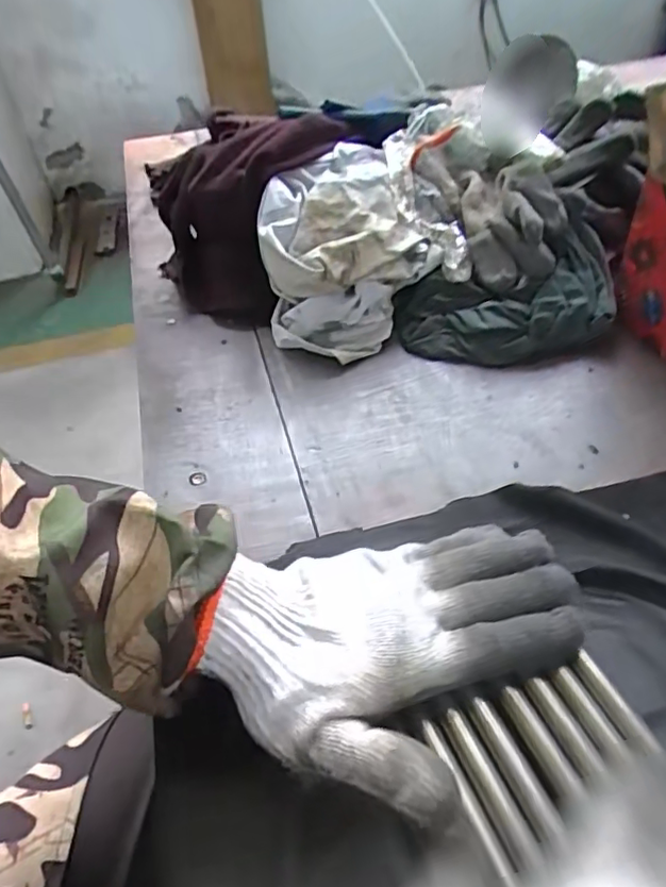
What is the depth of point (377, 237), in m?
0.509
